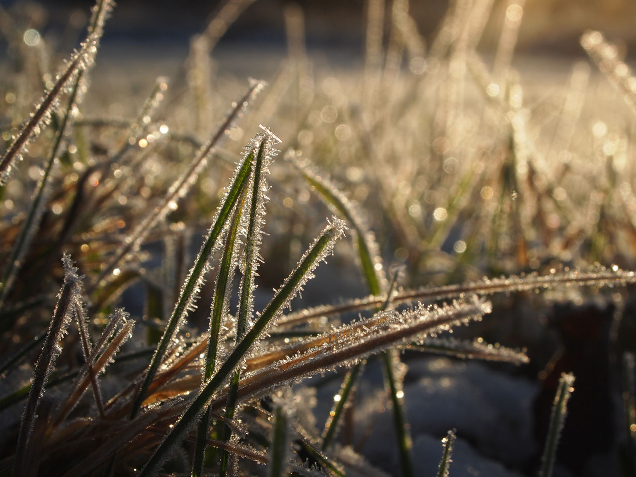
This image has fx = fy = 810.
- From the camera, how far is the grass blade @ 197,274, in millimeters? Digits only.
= 126
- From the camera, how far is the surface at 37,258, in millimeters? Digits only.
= 184
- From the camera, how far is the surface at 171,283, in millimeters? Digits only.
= 188
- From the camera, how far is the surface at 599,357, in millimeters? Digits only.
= 180
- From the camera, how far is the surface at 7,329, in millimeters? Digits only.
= 163
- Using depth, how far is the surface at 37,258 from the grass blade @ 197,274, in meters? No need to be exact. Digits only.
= 0.07
